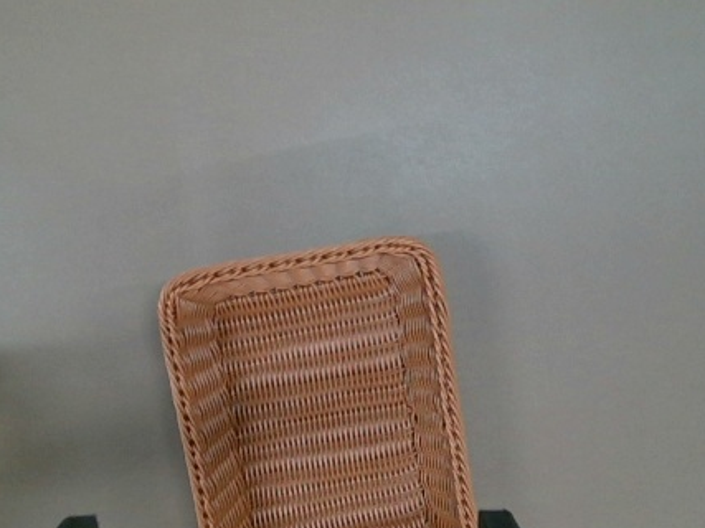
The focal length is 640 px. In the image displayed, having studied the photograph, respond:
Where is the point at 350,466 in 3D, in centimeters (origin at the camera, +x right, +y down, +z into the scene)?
(-0.2, 19.4, 60.5)

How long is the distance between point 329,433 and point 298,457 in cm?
3.9

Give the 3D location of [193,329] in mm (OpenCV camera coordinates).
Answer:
(-142, 59, 565)

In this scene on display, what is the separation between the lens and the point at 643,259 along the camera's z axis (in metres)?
0.601

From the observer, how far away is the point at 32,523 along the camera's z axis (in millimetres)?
598

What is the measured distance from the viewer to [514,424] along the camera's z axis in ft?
1.996

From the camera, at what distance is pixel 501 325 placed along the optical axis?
1.978ft

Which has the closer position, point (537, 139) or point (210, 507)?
point (210, 507)

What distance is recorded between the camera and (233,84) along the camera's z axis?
0.583m

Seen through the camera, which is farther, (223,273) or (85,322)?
(85,322)

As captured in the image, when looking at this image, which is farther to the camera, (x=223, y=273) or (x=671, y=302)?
(x=671, y=302)

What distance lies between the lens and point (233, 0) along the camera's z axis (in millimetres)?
579

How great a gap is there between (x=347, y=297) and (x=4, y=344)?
32.9 cm

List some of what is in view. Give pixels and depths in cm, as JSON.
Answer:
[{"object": "basket", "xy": [296, 261], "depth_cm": 54.3}]

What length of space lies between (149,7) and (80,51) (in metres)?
0.075

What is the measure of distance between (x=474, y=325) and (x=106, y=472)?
14.94 inches

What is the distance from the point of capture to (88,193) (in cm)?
58.6

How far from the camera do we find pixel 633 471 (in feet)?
2.012
